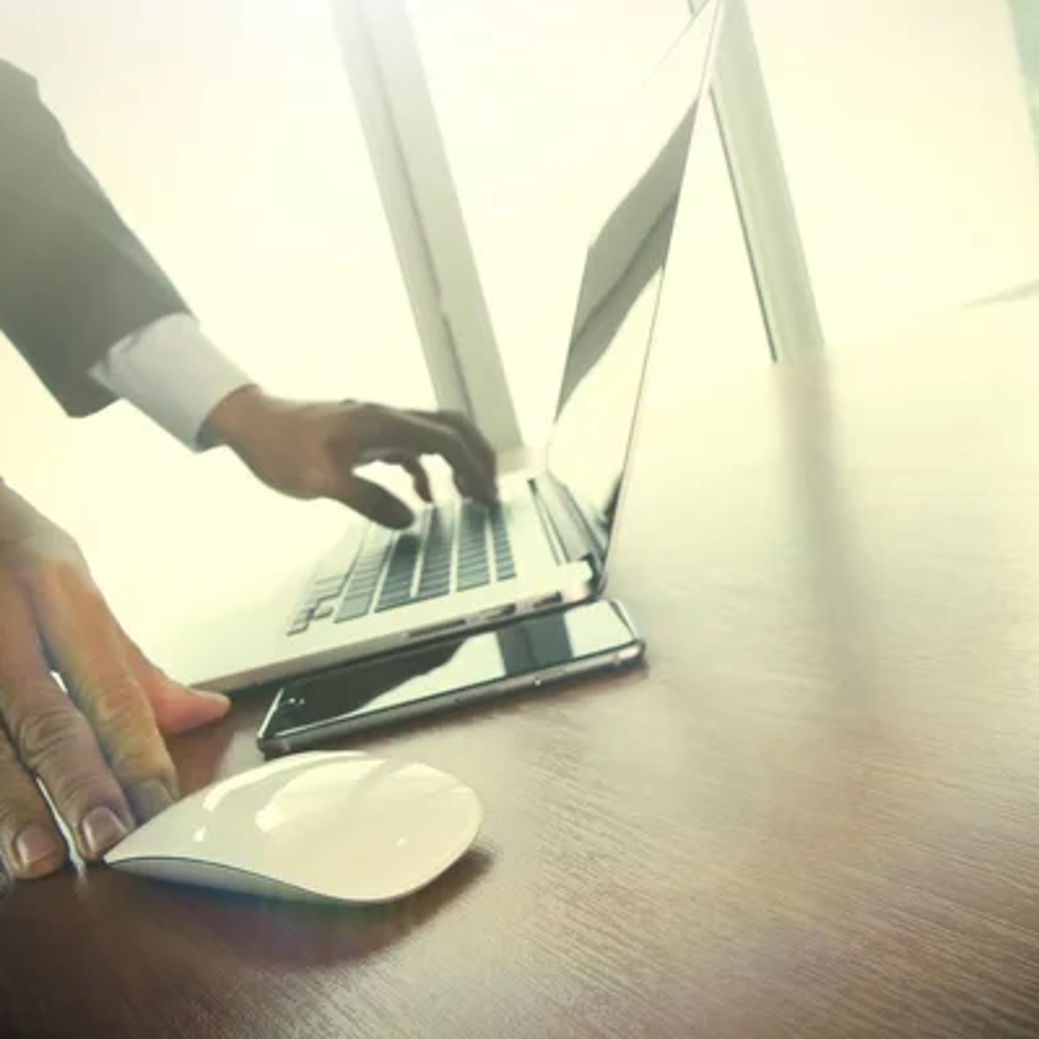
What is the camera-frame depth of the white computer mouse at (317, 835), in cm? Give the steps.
Opposite edges: (138, 828), (468, 852)
Real size across the view ≈ 12.1 cm
Apparent size = √((468 − 138)² + (852 − 828)²) = 331 px
Focal length ≈ 1070 px
Depth = focal length × real size ÷ apparent size = 1070 × 12.1 ÷ 331 = 39.1 cm
